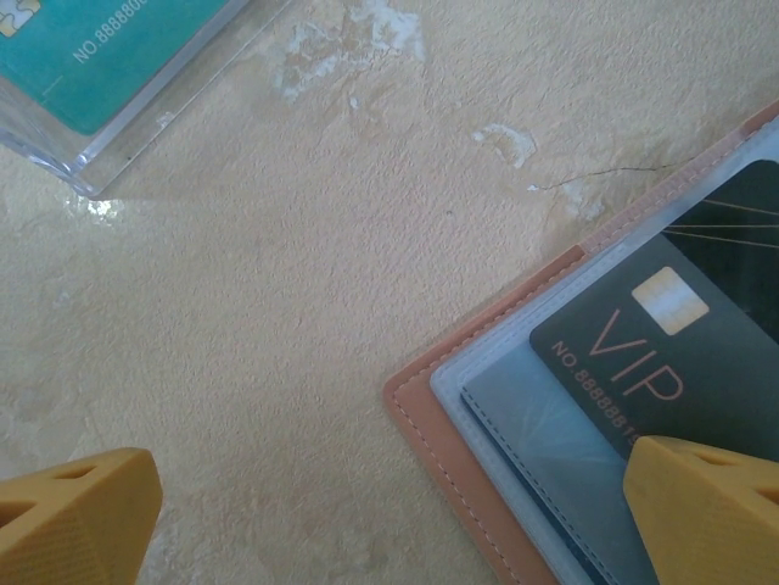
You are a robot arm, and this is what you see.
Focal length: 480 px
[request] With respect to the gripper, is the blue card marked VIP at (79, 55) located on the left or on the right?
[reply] left
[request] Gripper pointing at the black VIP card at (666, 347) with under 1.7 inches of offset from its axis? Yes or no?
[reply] no
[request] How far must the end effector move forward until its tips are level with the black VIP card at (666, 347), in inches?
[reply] around 0.3 inches
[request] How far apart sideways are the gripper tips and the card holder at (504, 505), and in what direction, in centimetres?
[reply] 2.6 centimetres right
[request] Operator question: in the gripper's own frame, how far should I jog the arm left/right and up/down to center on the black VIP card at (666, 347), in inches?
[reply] 2.1 inches right, then 0.9 inches up
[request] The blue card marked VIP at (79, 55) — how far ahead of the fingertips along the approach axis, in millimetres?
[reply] around 57 millimetres
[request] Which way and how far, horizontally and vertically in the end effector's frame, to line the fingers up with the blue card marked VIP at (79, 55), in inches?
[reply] 2.9 inches left, then 2.9 inches up
